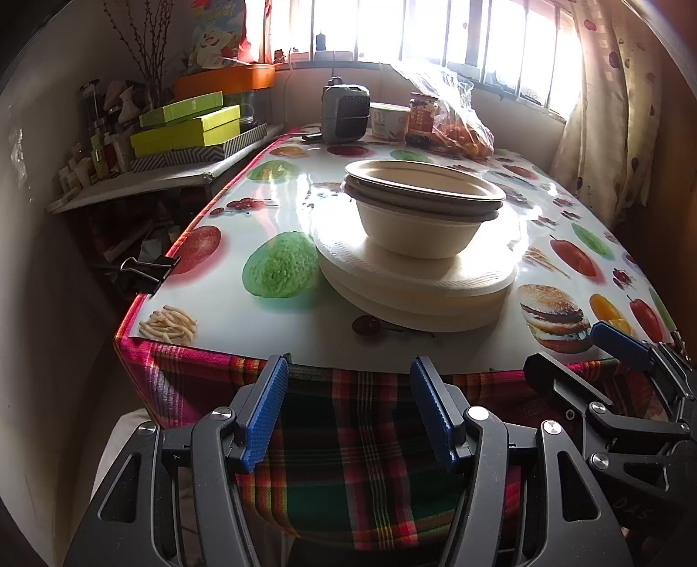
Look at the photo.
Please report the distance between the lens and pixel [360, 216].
approximately 20.2 centimeters
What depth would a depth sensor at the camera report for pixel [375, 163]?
approximately 23.2 centimeters
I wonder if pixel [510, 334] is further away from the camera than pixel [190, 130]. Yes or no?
no
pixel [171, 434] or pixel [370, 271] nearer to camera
pixel [171, 434]
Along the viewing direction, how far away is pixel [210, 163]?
approximately 45.1 centimeters
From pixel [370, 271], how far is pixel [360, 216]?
approximately 5.6 centimeters
